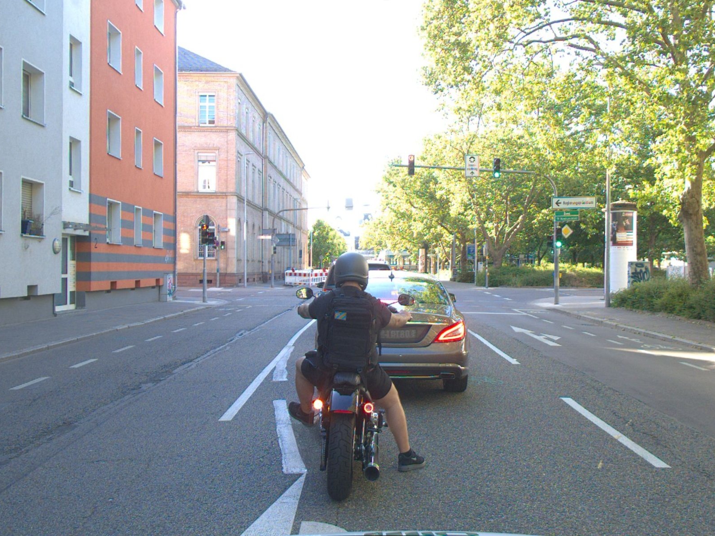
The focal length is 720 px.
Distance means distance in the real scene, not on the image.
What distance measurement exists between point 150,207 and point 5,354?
15.7 m

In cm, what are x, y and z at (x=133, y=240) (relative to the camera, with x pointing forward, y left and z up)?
(2609, 799, 92)

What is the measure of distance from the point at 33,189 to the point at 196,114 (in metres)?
30.7

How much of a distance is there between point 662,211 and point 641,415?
615 inches

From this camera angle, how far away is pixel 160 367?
37.3ft

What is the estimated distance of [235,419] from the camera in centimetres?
735

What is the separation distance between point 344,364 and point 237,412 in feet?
10.7

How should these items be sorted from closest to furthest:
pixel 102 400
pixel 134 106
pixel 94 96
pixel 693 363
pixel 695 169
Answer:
pixel 102 400 → pixel 693 363 → pixel 695 169 → pixel 94 96 → pixel 134 106

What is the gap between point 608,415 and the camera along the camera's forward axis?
752 centimetres

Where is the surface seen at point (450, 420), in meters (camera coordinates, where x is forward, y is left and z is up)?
(7.24, -0.94, -1.47)

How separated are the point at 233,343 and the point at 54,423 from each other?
742 centimetres

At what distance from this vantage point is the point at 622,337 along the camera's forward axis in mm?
16377

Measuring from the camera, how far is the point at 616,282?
31.8 metres

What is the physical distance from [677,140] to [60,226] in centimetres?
1677

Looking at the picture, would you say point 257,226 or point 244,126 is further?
point 257,226

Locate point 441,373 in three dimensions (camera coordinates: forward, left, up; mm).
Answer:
(7848, -920, -1099)

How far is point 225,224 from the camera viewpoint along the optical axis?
159 ft

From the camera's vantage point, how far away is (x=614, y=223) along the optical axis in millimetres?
31850

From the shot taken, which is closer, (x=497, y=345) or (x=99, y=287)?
(x=497, y=345)

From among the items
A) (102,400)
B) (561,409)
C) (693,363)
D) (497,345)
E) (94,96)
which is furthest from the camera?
(94,96)

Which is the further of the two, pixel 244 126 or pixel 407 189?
pixel 407 189

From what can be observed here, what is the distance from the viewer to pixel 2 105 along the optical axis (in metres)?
16.9

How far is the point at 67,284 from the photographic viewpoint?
847 inches
